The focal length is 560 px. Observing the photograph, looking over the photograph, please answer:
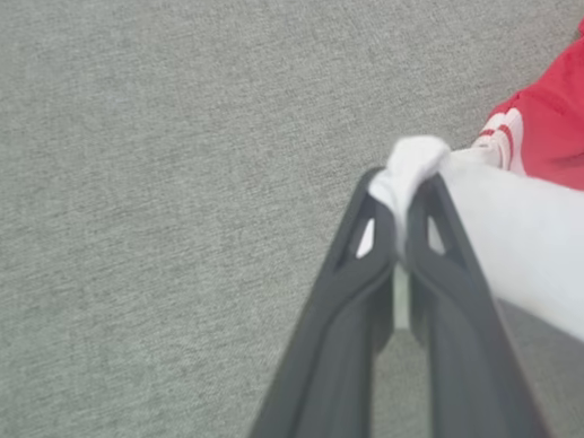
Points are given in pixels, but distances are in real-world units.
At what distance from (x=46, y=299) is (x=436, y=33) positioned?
18.2 centimetres

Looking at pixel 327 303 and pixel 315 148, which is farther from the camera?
pixel 315 148

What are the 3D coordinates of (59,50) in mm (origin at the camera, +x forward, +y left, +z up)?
(265, 102, 76)

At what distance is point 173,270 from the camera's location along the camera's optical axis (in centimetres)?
21.0

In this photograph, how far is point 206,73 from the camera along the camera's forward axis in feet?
0.803

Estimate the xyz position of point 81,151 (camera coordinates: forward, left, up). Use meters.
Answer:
(0.238, 0.080, 0.027)

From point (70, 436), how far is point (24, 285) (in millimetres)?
55

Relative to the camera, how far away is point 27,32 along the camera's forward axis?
0.899 feet

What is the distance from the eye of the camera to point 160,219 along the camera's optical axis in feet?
0.718

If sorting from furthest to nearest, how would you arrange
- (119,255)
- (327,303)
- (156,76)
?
1. (156,76)
2. (119,255)
3. (327,303)

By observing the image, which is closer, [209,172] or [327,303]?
[327,303]

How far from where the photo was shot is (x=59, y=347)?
0.679 feet

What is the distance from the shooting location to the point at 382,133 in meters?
0.218

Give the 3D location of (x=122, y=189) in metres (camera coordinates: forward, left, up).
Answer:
(0.227, 0.062, 0.012)

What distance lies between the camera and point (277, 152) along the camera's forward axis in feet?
0.729

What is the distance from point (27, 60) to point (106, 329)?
0.435 feet

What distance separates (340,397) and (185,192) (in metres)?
0.164

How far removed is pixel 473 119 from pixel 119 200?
0.458 ft

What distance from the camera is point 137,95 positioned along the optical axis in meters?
0.245

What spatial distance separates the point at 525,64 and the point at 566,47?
0.021 metres

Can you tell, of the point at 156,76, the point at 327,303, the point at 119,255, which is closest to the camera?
the point at 327,303

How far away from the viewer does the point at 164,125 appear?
0.775ft
